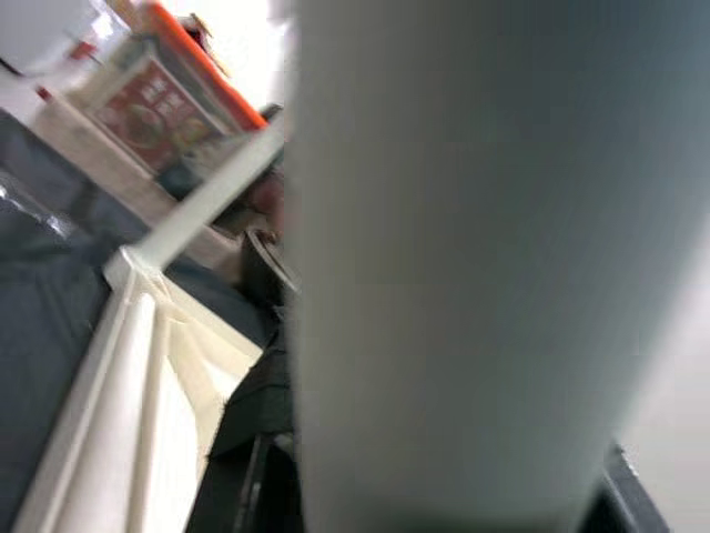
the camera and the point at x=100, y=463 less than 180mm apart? No.
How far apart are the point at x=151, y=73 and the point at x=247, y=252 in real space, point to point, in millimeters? Approx. 449mm.
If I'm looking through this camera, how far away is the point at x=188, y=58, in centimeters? Approx. 100.5cm.
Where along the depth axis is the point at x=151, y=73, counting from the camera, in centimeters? Approx. 98.5cm.
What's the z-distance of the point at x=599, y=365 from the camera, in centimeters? Approx. 5.3cm.
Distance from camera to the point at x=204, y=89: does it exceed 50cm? Yes.
